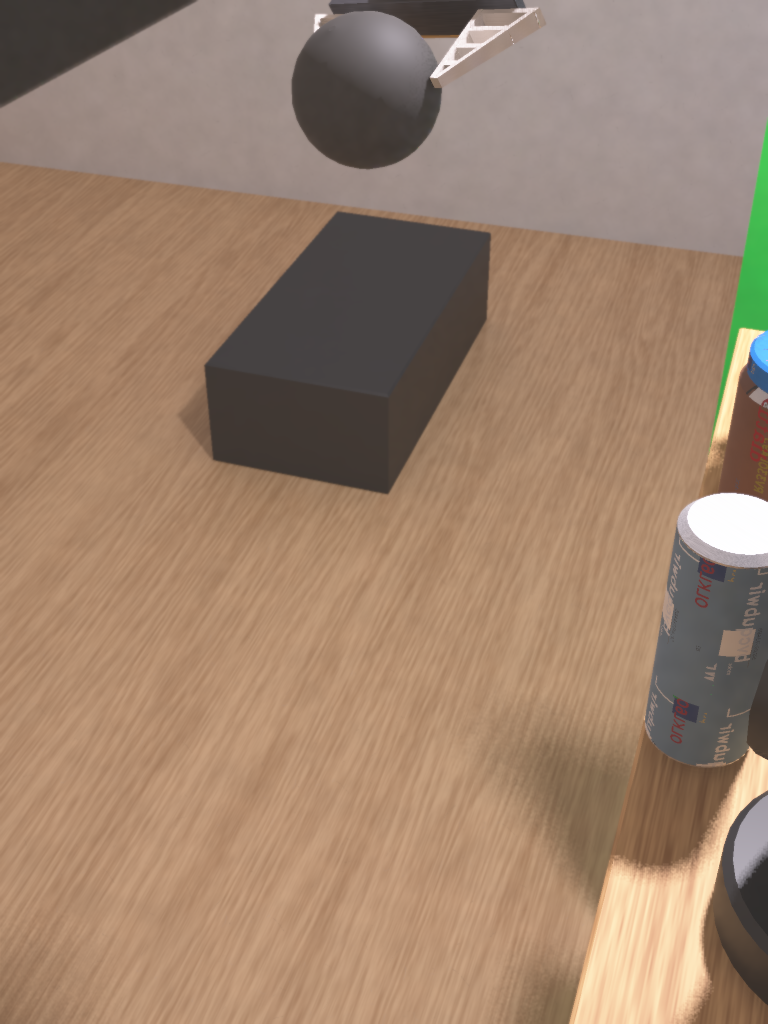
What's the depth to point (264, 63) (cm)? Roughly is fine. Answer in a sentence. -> Measured from the camera, point (264, 63) is 326cm away.
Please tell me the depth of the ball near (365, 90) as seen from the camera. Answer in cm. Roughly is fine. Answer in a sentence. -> From where the picture was taken, the ball near (365, 90) is about 62cm away.
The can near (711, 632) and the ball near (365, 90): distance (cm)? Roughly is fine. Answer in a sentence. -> In the real scene, the can near (711, 632) and the ball near (365, 90) are separated by 30cm, point to point.
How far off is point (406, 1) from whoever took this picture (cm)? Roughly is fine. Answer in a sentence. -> In this image, the depth of point (406, 1) is roughly 67cm.
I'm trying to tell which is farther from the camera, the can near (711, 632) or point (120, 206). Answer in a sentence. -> Of the pair the can near (711, 632) and point (120, 206), the one farther out is point (120, 206).
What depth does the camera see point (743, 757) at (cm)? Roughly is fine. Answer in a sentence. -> The range from the camera to point (743, 757) is 66cm.
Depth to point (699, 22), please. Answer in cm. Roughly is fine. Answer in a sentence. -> From the lens, point (699, 22) is about 290cm away.
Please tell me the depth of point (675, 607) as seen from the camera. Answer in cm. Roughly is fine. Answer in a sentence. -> The distance between the lens and point (675, 607) is 61cm.
